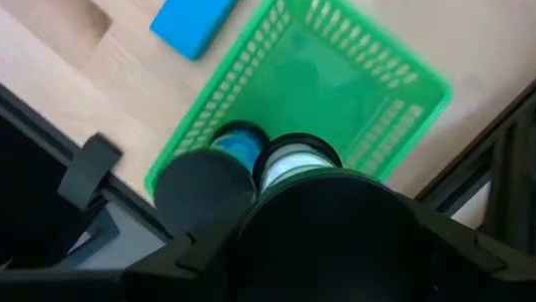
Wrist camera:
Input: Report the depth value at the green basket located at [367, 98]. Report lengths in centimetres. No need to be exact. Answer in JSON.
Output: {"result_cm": 24}
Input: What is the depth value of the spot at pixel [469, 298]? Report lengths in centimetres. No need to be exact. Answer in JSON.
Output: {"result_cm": 6}
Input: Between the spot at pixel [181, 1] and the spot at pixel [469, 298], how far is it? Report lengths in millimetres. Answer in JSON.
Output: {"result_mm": 224}
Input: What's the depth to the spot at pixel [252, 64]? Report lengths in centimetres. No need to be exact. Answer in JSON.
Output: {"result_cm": 22}
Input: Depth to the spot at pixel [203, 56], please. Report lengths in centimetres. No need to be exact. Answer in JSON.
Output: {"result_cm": 24}
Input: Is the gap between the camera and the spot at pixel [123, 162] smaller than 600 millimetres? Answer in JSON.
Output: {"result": true}
